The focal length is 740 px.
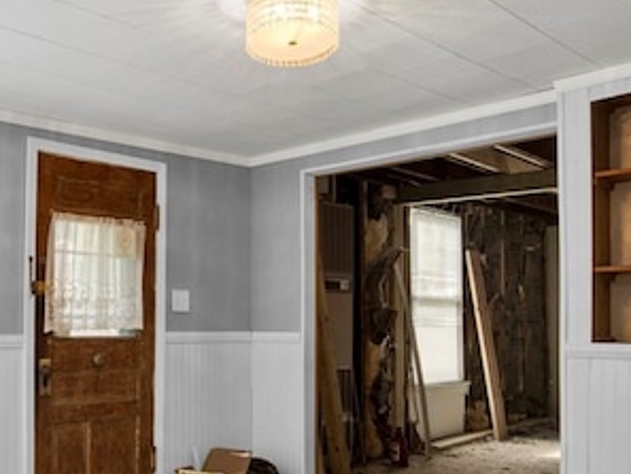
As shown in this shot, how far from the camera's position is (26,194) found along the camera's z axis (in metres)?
3.85

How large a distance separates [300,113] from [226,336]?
165 cm

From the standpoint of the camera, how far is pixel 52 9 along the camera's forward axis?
263 cm

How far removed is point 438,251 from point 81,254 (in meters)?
4.34

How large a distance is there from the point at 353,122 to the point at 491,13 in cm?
151

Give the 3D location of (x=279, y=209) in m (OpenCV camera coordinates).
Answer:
(-0.26, -0.18, 5.14)

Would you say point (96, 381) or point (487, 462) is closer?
point (96, 381)

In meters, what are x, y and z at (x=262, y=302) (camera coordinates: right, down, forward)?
(-0.38, 0.46, 5.15)

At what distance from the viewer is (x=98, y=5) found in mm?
2620

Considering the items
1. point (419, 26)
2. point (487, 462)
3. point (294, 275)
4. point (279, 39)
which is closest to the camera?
point (279, 39)

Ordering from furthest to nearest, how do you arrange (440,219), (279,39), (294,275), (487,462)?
1. (440,219)
2. (487,462)
3. (294,275)
4. (279,39)

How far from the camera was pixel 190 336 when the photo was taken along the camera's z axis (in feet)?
15.5

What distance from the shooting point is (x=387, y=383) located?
648cm

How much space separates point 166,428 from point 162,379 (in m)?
0.32

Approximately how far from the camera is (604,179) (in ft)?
12.1

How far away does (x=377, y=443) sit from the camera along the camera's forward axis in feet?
20.6

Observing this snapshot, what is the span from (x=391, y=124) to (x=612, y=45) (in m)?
1.35

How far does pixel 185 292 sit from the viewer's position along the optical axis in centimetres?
472

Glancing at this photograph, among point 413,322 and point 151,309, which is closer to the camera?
point 151,309

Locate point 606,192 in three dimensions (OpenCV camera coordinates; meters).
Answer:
(1.32, -0.19, 3.79)

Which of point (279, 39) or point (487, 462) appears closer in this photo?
point (279, 39)

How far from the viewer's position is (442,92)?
3886 mm

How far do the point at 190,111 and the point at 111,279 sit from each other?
1.09m
